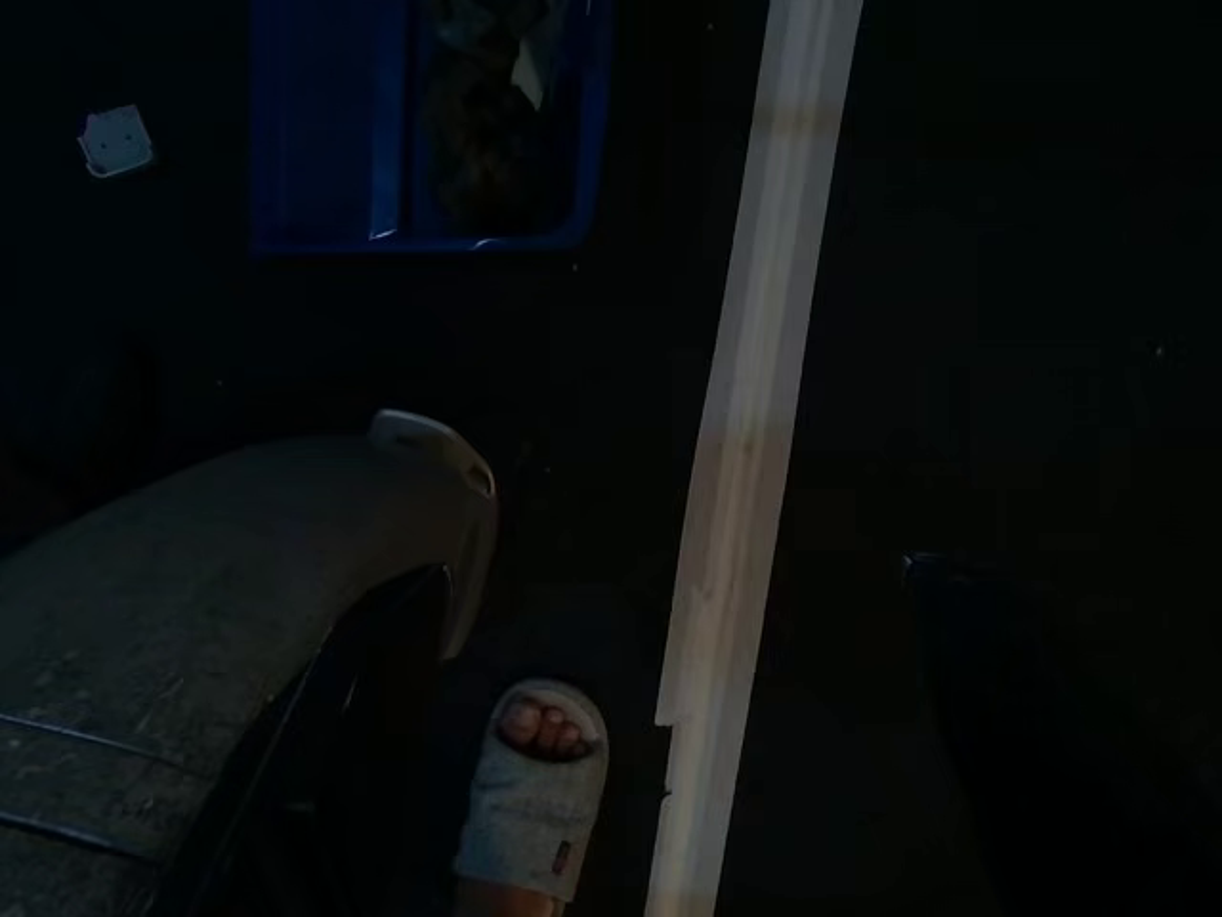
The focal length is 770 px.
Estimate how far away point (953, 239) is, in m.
0.582
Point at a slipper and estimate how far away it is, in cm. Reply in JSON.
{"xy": [531, 816], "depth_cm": 57.3}
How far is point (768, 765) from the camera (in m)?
0.610
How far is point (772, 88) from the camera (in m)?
0.559
